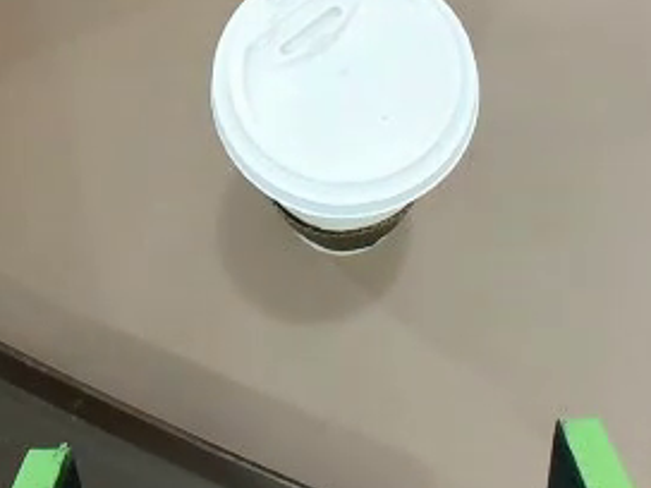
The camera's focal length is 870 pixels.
How far is point <123, 46> from where the picture was taken (metres)? -> Approximately 0.460m
How far is point <233, 474> from where the picture was taken (metres)? -> Approximately 0.396m
How far is point <628, 82> from where the picture was taken (metres)? -> Approximately 0.452m
How far is point <295, 108> from where the picture was taken (metres)? -> Approximately 0.276m
How far is point <446, 151> from where the picture was taken (metres)? -> Approximately 0.277m
